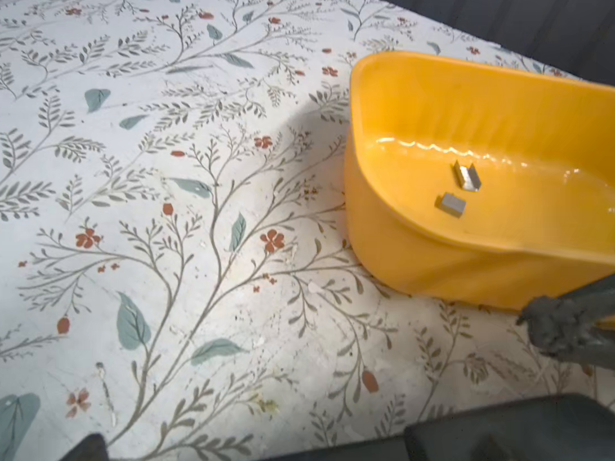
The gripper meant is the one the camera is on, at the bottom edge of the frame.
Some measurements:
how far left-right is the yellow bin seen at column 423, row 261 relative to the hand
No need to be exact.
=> Right: 67 millimetres
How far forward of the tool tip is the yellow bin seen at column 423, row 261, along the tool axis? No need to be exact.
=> Approx. 99 millimetres
